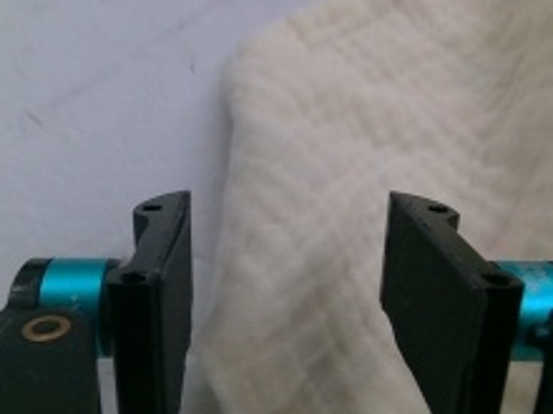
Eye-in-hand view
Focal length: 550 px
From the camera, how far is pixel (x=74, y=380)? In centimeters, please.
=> 5.9 centimeters.
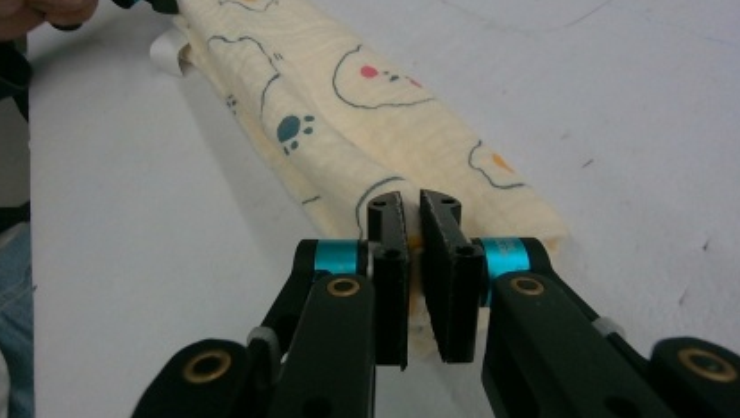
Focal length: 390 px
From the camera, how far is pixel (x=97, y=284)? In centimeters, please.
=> 17.8 centimeters.
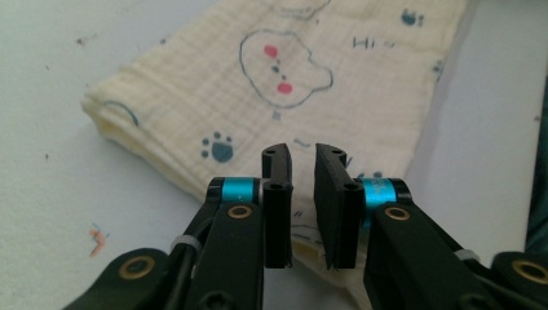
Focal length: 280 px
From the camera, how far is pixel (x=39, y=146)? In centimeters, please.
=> 13.6 centimeters.
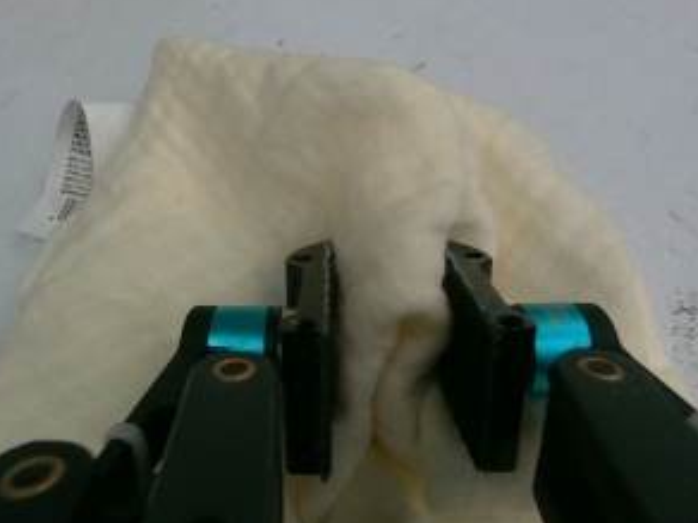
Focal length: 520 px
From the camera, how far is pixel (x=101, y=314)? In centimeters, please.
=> 9.8 centimeters.
